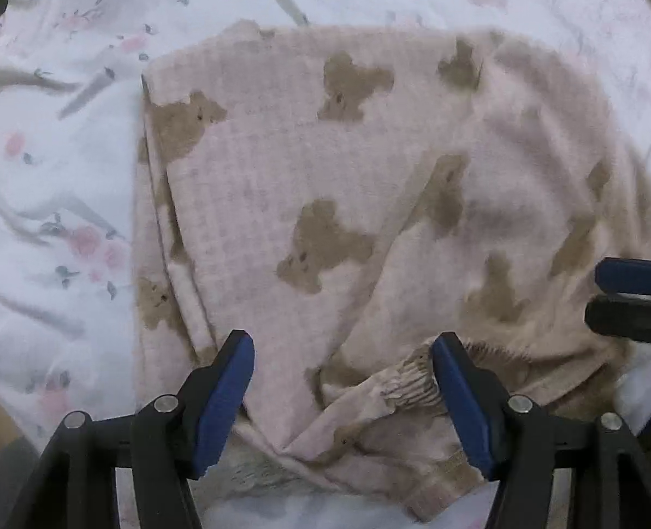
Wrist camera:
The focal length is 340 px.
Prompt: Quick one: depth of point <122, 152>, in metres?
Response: 0.157

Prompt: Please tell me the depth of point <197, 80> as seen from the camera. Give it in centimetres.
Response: 16.3

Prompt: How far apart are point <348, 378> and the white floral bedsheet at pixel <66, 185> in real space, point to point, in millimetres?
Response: 192

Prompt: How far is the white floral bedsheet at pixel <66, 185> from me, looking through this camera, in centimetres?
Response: 15.0

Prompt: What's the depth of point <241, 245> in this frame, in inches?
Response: 6.3

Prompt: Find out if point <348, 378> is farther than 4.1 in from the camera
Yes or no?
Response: yes

